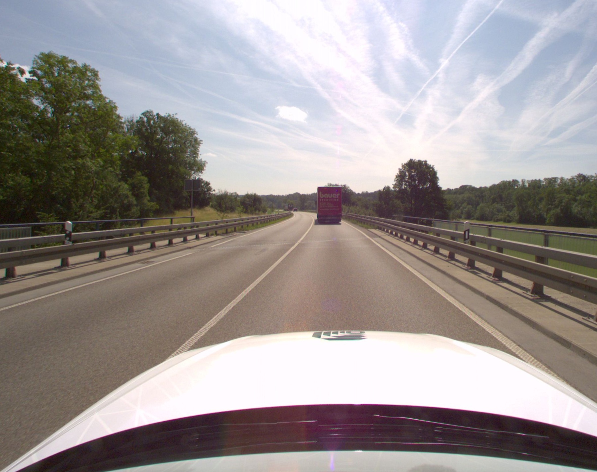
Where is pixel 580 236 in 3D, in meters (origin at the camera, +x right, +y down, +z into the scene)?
(5.07, 0.01, 5.28)

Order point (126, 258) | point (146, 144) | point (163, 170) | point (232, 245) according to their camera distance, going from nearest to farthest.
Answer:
point (126, 258) < point (232, 245) < point (146, 144) < point (163, 170)

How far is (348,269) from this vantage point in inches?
320

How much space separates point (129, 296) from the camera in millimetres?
6274

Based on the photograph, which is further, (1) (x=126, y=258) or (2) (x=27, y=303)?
(1) (x=126, y=258)

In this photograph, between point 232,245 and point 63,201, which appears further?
point 63,201

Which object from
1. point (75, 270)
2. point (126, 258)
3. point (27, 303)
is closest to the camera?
point (27, 303)

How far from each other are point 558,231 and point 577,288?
264 cm

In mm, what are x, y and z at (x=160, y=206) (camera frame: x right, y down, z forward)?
(-26597, -5893, 66633)

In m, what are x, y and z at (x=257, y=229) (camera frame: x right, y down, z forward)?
(-3.09, -0.59, 26.16)

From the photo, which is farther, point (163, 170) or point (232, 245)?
point (163, 170)

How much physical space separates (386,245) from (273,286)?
7.94 m

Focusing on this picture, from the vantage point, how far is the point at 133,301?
5.96 meters

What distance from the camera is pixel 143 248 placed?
41.9ft

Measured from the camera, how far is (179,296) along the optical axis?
6211 mm

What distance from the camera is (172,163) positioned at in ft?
223

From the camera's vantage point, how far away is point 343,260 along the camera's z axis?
31.8ft

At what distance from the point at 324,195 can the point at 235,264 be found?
24.7 metres

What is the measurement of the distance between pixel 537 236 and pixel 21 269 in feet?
37.5

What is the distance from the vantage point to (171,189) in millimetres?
77858

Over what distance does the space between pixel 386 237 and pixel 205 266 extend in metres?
9.77

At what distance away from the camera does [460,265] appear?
7.75 meters

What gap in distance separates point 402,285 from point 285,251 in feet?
21.3
